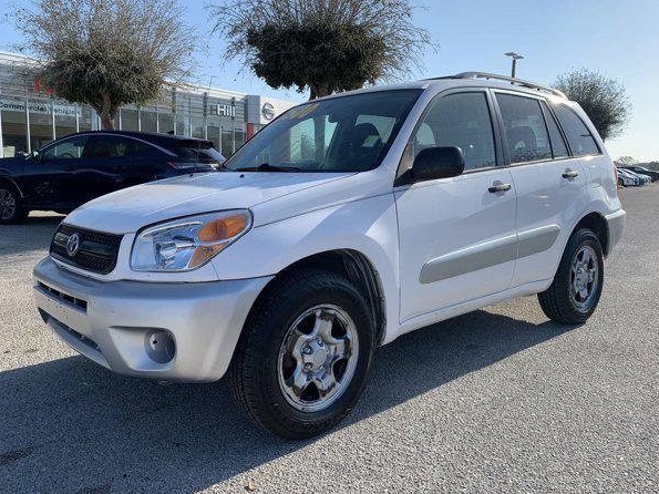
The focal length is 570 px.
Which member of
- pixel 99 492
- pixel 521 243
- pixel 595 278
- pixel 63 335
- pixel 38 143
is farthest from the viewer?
pixel 38 143

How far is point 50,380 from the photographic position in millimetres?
3546

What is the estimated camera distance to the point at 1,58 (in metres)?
25.5

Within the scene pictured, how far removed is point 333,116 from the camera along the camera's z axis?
12.7ft

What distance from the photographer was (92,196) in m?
9.54

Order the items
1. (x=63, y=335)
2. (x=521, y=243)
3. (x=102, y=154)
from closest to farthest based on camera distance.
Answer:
(x=63, y=335)
(x=521, y=243)
(x=102, y=154)

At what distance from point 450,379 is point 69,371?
2.47 m

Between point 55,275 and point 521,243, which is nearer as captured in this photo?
point 55,275

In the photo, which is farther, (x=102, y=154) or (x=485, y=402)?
(x=102, y=154)

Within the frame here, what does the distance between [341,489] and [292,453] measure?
1.26ft

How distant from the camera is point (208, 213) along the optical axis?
2599 mm

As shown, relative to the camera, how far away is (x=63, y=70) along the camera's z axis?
15369mm

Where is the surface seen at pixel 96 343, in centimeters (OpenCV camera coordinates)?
(-109, 45, 265)

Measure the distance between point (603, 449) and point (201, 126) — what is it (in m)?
32.5

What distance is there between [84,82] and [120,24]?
1.99m

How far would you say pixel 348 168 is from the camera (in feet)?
10.5

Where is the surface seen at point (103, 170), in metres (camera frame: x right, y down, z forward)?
(-3.79, -1.29, 9.47)

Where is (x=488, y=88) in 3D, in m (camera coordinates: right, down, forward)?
(1.12, -1.12, 3.98)

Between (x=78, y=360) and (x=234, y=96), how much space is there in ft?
107

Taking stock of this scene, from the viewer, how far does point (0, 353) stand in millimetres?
3958

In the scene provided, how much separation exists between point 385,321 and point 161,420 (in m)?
1.32

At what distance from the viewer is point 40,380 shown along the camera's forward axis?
140 inches
